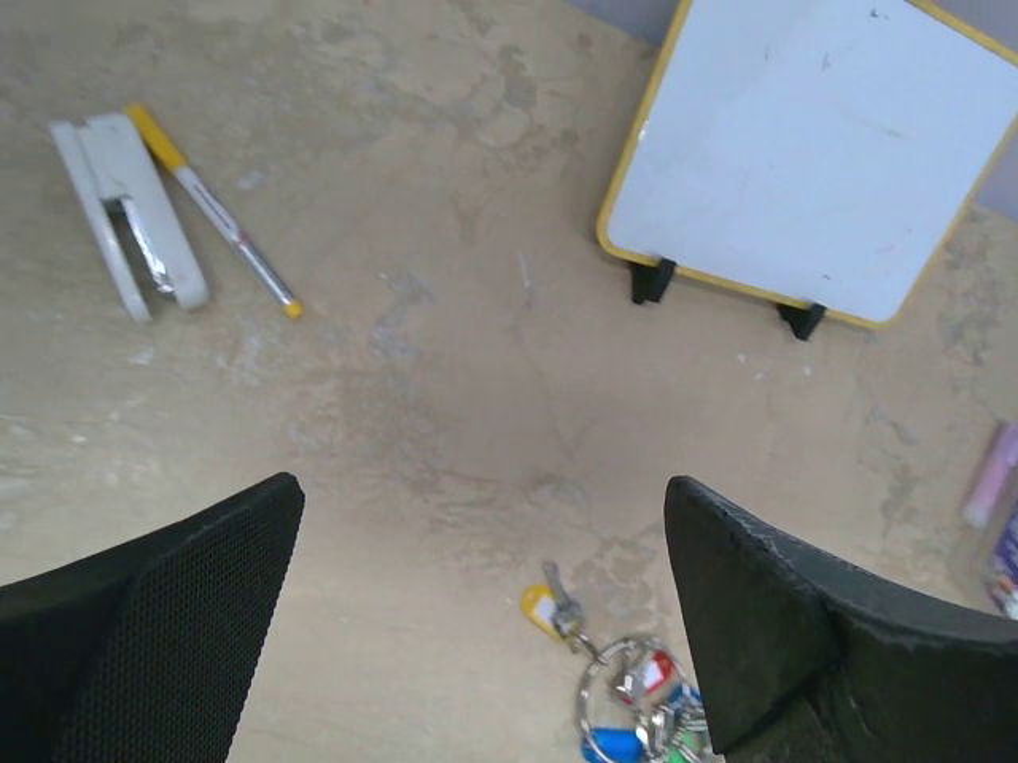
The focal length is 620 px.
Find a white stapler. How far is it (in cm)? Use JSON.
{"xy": [107, 159], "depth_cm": 31.1}
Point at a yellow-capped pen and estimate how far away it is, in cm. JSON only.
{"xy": [156, 142], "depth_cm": 33.6}
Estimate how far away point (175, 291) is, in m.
0.32
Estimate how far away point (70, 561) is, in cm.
31.4
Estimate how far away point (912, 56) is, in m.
0.41
